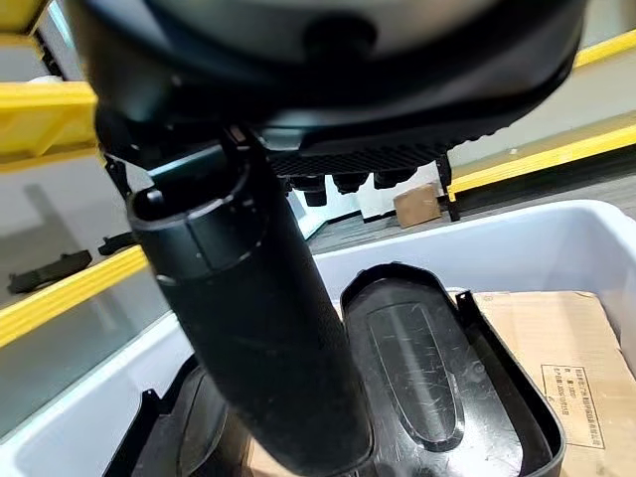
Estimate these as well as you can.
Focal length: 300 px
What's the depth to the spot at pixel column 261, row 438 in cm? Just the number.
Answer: 7.5
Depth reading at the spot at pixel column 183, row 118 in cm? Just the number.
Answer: 5.3
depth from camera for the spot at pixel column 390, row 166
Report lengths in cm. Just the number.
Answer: 7.7
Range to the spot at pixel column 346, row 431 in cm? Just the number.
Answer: 8.1
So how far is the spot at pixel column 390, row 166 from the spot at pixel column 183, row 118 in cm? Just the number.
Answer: 4.9
